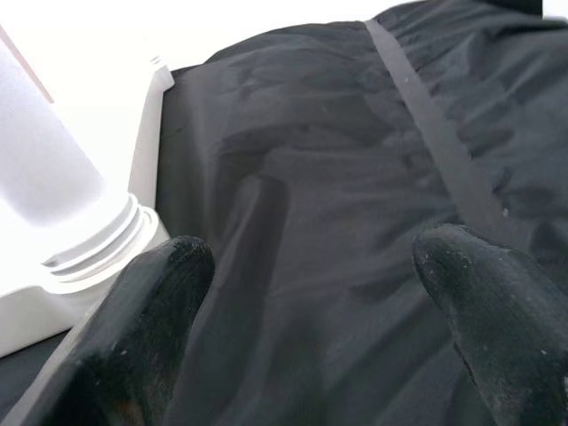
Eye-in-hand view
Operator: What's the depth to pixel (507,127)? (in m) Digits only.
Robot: 0.214
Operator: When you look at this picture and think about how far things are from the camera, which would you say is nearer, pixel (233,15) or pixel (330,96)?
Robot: pixel (330,96)
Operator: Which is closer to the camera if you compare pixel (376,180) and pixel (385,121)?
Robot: pixel (376,180)
